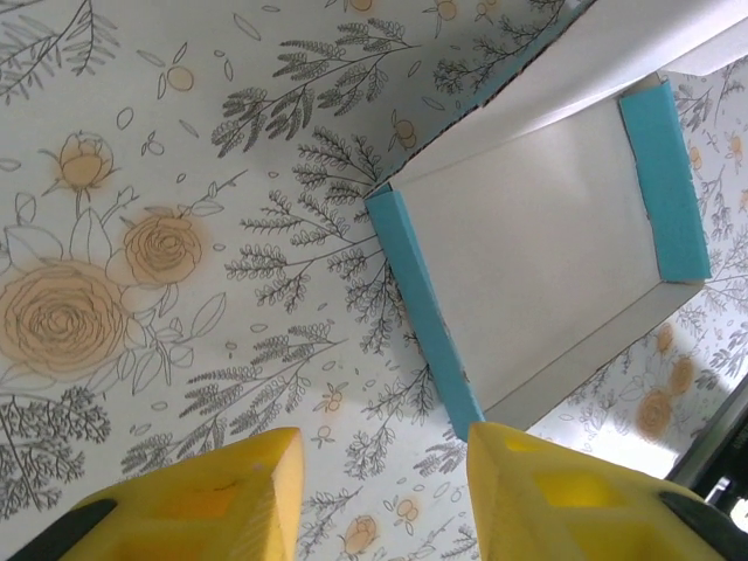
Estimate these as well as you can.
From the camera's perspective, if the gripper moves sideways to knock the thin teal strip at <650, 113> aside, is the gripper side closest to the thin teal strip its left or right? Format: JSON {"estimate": "right"}
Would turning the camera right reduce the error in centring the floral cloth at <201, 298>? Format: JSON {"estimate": "no"}
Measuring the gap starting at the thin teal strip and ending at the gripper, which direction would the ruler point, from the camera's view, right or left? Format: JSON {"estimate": "left"}
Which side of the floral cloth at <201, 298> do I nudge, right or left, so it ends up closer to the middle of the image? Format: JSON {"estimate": "left"}
